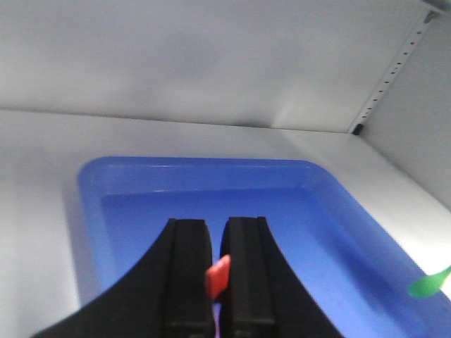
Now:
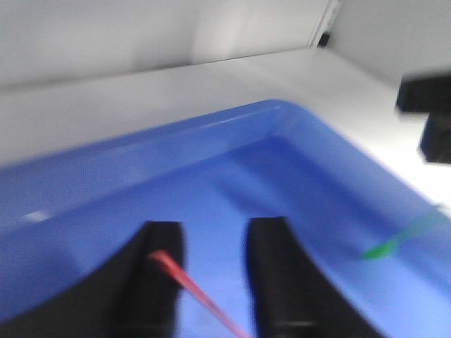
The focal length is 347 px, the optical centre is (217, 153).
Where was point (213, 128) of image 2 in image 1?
[258, 168]
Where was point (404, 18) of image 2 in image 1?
[425, 126]
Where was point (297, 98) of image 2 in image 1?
[324, 167]
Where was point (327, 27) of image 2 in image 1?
[361, 121]
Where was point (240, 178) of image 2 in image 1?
[269, 207]
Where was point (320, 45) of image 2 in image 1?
[354, 133]
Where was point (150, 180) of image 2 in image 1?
[208, 191]
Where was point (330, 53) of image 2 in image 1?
[362, 140]
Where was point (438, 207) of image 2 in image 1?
[411, 262]
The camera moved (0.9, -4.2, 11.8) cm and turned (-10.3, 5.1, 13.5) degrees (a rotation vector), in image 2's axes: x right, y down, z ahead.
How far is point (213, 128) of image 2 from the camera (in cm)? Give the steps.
Match in image 1: (258, 168)
Lens distortion: small
Corrected for the turn = (258, 168) rotated by (10.3, -5.1, -13.5) degrees = (222, 100)
Parallax in y = 100 - 128 = -28 px
Pixels from centre = 100 - 153 = -53 px
Depth = (focal length * move down - pixels from centre * move ahead) / parallax = (347 * (-4.2) - (-53) * 11.8) / (-28) = (-1457.4 - (-625.4)) / (-28) = -832 / (-28) = 29.7 cm
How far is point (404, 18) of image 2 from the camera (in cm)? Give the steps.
Match in image 1: (425, 126)
Lens distortion: small
Corrected for the turn = (425, 126) rotated by (10.3, -5.1, -13.5) degrees = (374, 20)
Parallax in x = 374 - 404 = -30 px
Pixels from centre = 374 - 217 = 157 px
Depth = (focal length * move right - pixels from centre * move ahead) / parallax = (347 * 0.9 - 157 * 11.8) / (-30) = (312.3 - 1852.6) / (-30) = -1540.3 / (-30) = 51.3 cm
